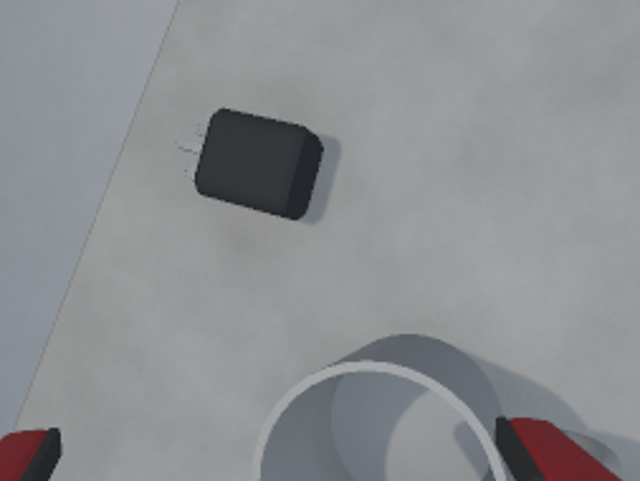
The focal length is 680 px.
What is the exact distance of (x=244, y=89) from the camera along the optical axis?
0.342 metres

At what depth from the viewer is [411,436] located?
0.310 metres

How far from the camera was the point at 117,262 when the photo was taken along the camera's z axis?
0.354 metres

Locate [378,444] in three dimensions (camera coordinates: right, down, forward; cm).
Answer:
(2.5, 9.1, 31.3)

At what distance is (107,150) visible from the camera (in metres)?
1.271

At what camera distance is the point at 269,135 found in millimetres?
293

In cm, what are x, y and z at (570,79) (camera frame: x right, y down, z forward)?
(10.9, -7.1, 30.4)

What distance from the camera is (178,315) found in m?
0.344

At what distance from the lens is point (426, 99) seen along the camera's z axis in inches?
12.57

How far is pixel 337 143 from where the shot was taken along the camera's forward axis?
0.328 metres
